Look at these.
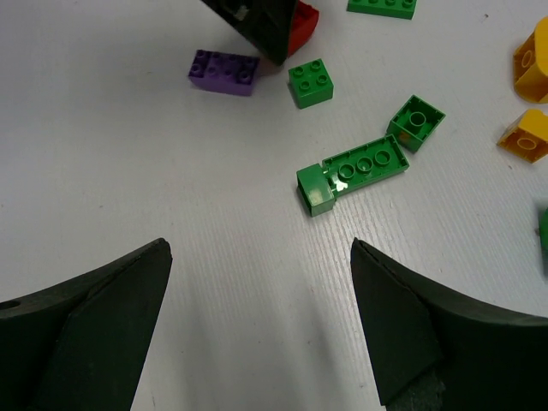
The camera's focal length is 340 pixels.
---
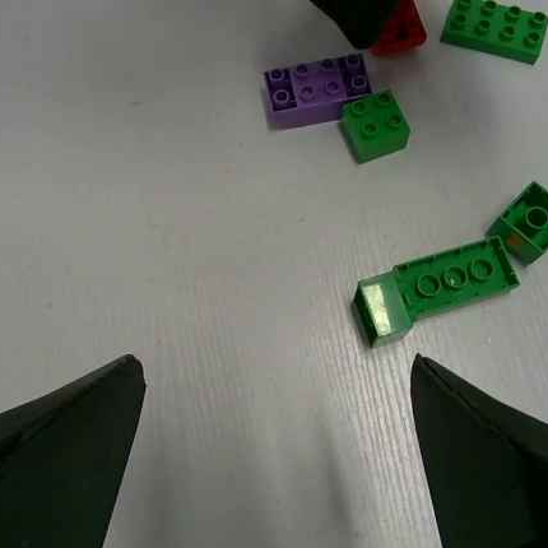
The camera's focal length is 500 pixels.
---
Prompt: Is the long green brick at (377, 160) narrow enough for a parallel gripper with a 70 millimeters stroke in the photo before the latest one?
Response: yep

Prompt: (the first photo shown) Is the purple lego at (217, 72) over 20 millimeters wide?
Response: yep

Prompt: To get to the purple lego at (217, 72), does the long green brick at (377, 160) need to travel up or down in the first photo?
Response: up

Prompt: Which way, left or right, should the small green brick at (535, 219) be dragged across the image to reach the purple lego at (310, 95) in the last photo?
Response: left

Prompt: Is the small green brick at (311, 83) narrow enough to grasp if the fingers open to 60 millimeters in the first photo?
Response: yep

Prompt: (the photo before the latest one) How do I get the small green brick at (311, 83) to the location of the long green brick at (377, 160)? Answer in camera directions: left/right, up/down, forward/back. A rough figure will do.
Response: right 53 millimeters, down 71 millimeters, back 19 millimeters

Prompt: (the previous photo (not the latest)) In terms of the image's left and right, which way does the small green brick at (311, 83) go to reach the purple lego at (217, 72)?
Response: left

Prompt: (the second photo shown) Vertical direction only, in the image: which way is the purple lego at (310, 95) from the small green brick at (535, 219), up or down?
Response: up

